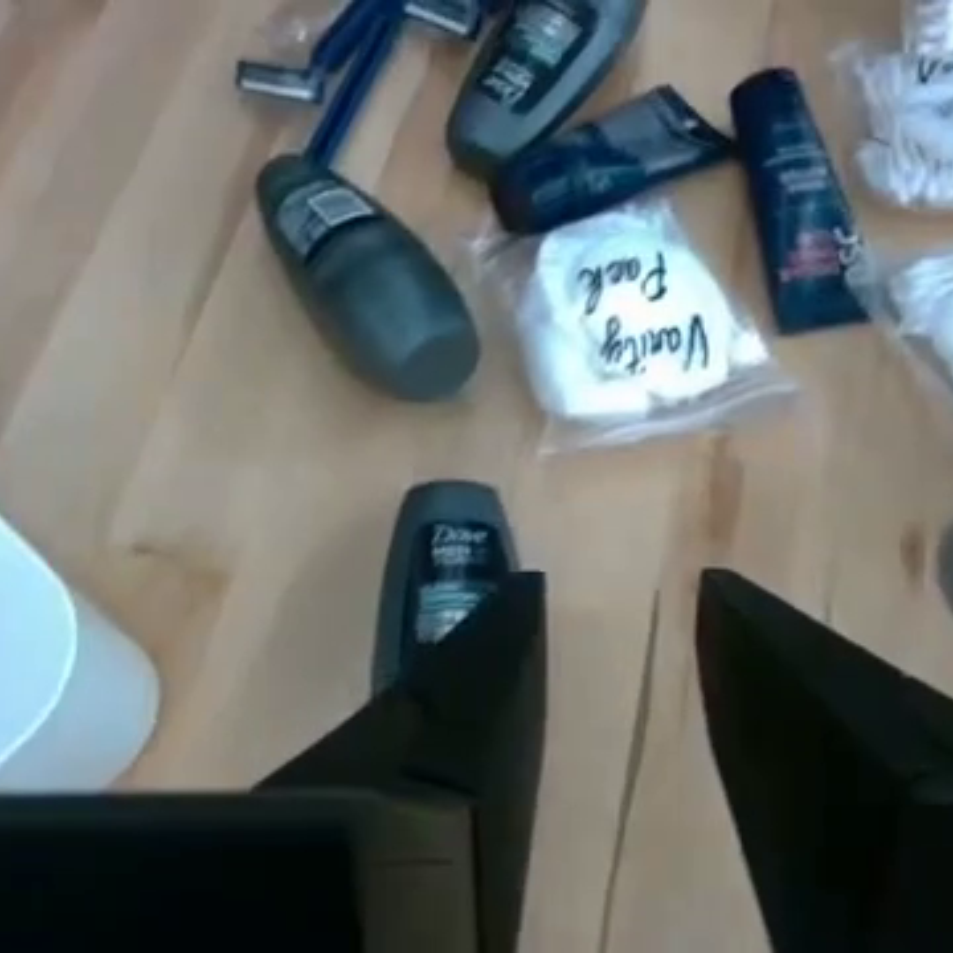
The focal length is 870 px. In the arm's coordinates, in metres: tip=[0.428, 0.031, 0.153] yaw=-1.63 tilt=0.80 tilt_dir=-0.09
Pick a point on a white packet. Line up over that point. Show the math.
White packet: pixel (647, 356)
Where the gripper would land: (572, 765)
Error right in the image ~ 0.024 m
Error up in the image ~ 0.127 m
Image right, in the arm's axes = (cos(yaw), sin(yaw)) = (cos(-1.63), sin(-1.63)) = (-0.059, -0.998)
Image up, in the arm's axes = (-sin(yaw), cos(yaw)) = (0.998, -0.059)
Move = error right * image right + error up * image up = 0.024 * (-0.059, -0.998) + 0.127 * (0.998, -0.059) = (0.125, -0.031) m
Goal = tip + move = (0.428, 0.031) + (0.125, -0.031) = (0.553, 0.000) m
Length of the move = sqrt(0.125**2 + (-0.031)**2) = 0.129 m
Lined up before moving (within 0.02 m)? 0.129 >= 0.02, so no
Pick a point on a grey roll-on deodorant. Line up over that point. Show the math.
Grey roll-on deodorant: pixel (369, 279)
Where the gripper would land: (572, 765)
Error right in the image ~ -0.065 m
Error up in the image ~ 0.139 m
Image right, in the arm's axes = (cos(yaw), sin(yaw)) = (cos(-1.63), sin(-1.63)) = (-0.059, -0.998)
Image up, in the arm's axes = (-sin(yaw), cos(yaw)) = (0.998, -0.059)
Move = error right * image right + error up * image up = -0.065 * (-0.059, -0.998) + 0.139 * (0.998, -0.059) = (0.143, 0.057) m
Goal = tip + move = (0.428, 0.031) + (0.143, 0.057) = (0.571, 0.088) m
Length of the move = sqrt(0.143**2 + 0.057**2) = 0.154 m
Lined up before moving (within 0.02 m)? 0.154 >= 0.02, so no
